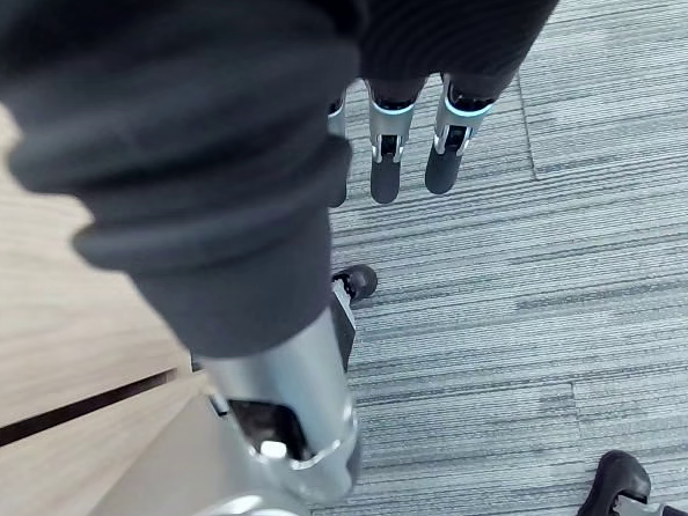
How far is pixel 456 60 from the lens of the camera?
3.39 inches

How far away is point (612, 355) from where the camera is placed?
515 millimetres

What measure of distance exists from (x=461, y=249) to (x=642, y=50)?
41.3 centimetres

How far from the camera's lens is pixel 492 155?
1.845ft

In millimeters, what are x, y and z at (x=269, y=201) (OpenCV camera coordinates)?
(-12, -9, 57)

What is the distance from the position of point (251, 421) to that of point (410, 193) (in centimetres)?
50.6

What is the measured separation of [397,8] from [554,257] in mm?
564

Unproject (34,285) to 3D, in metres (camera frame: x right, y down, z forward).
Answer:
(-0.284, 0.025, 0.319)

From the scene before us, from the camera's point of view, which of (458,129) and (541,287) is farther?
(541,287)

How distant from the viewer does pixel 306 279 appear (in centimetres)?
6.9

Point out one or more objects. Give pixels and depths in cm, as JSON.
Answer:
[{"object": "grey carpet", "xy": [585, 275], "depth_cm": 53.2}]

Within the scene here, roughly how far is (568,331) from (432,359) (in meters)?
0.205

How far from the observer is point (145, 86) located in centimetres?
4.3

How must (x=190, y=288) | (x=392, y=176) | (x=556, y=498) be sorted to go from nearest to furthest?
(x=190, y=288)
(x=392, y=176)
(x=556, y=498)

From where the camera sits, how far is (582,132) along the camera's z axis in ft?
1.815

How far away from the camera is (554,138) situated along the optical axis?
55.7 centimetres

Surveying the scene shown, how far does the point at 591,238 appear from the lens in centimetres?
53.7
